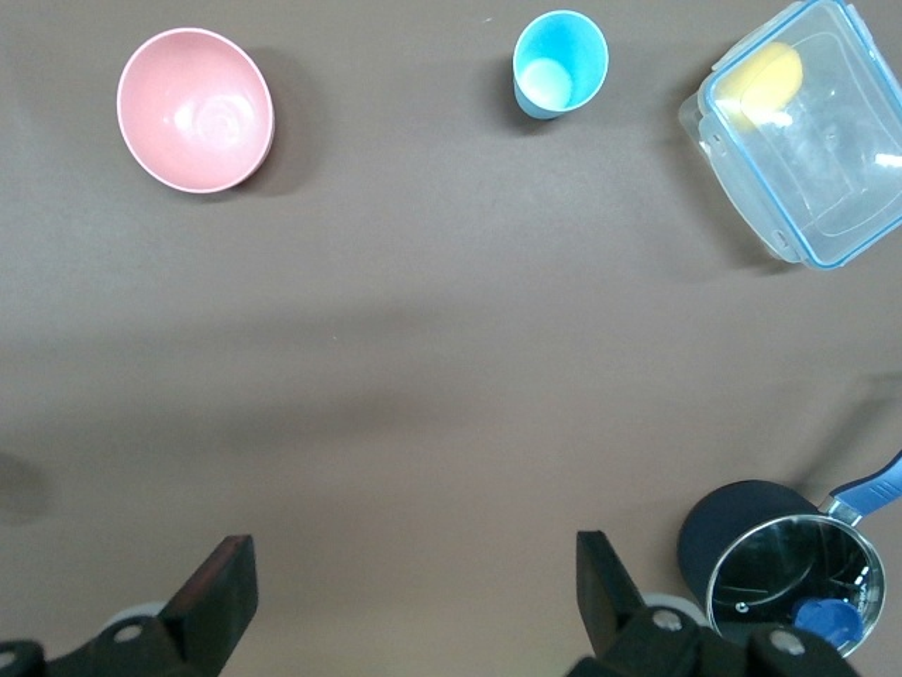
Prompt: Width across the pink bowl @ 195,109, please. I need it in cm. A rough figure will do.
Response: 13 cm

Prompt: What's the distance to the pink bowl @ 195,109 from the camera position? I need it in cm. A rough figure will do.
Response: 50 cm

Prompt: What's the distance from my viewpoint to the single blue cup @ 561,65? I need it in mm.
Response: 506 mm

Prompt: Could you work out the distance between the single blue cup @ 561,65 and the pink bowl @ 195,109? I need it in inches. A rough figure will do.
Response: 14 in

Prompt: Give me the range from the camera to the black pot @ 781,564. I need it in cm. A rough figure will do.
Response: 57 cm

